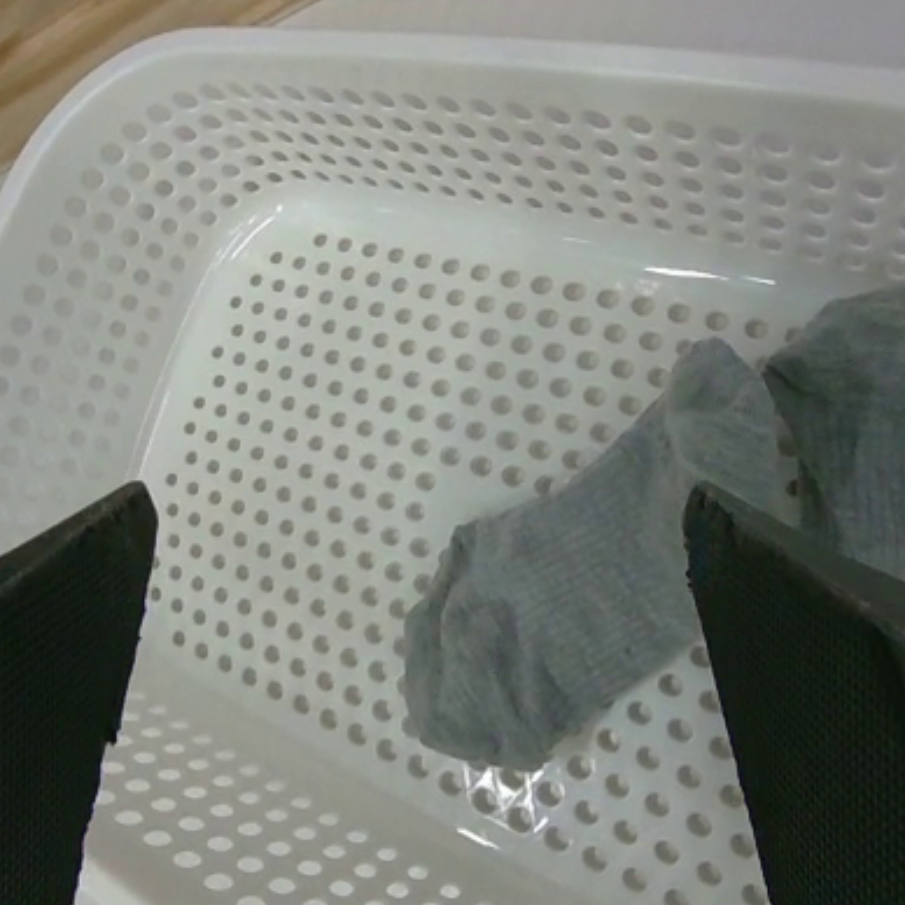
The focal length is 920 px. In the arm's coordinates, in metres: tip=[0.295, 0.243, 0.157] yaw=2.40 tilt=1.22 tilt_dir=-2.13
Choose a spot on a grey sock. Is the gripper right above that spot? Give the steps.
Grey sock: at (558, 598)
Going straight down, the gripper lands at: (611, 571)
Offset right in the picture: about -0.016 m
Offset up in the picture: about -0.006 m
Picture right, in the arm's axes = (cos(yaw), sin(yaw)) = (cos(2.40), sin(2.40)) = (-0.737, 0.675)
Picture up, in the arm's axes = (-sin(yaw), cos(yaw)) = (-0.675, -0.737)
Move = offset right * picture right + offset up * picture up = -0.016 * (-0.737, 0.675) + (-0.006) * (-0.675, -0.737) = (0.016, -0.006) m
Target = tip + move = (0.295, 0.243) + (0.016, -0.006) = (0.311, 0.237) m
Length of the move = sqrt(0.016^2 + (-0.006)^2) = 0.017 m
Lined up (within 0.02 m)? 0.017 < 0.02, so yes
